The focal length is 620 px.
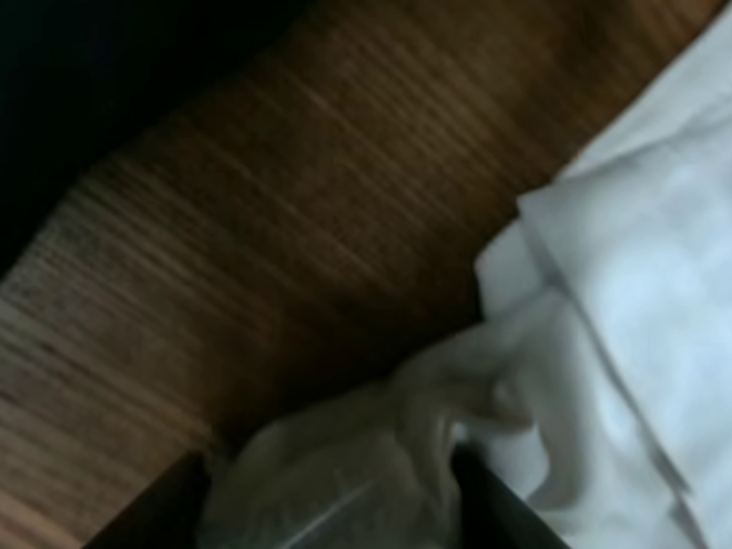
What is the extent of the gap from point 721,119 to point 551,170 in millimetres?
31

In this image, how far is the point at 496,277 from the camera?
0.10 meters

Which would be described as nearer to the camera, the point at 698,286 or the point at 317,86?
the point at 317,86

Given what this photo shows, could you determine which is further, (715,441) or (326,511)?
(715,441)

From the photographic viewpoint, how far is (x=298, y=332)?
9.7cm

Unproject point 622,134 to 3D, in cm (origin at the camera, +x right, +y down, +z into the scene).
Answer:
(4.1, -2.3, 10.2)

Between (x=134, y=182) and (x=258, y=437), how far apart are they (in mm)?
44

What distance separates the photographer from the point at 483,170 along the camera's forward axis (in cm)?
9.8

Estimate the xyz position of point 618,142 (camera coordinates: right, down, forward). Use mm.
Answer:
(41, -21, 102)

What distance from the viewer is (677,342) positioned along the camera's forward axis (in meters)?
0.11

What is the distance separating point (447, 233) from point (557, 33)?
0.04m

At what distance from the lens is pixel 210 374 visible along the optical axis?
0.314ft

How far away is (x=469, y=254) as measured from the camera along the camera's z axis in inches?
3.97

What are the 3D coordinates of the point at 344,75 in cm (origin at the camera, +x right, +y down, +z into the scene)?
(-0.3, -2.9, 8.9)

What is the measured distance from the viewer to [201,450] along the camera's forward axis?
3.89 inches

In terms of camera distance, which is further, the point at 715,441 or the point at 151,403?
the point at 715,441

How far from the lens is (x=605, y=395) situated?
10.7 cm

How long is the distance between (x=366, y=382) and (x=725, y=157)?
0.07 meters

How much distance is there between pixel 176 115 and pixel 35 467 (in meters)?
0.06

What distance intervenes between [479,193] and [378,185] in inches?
0.65

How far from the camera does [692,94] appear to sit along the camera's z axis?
102 millimetres
